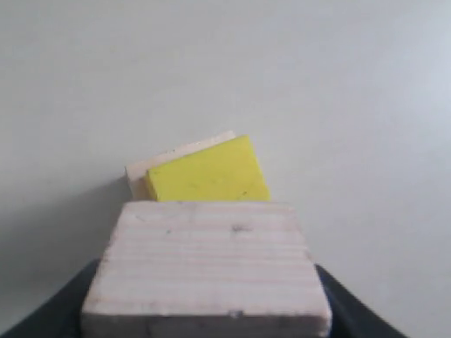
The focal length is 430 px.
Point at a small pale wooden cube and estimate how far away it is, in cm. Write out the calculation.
Pixel: (206, 312)
Edge pixels: (84, 304), (327, 304)
Size in pixels = 327 − 84 = 243 px
True size ≈ 4.7 cm
Depth = focal length × true size / size in pixels = 430 × 4.7 / 243 = 8.3 cm
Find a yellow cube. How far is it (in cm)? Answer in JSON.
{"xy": [222, 172], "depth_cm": 24.0}
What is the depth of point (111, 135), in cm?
36.5
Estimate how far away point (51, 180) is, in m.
0.354
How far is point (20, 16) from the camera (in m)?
0.359
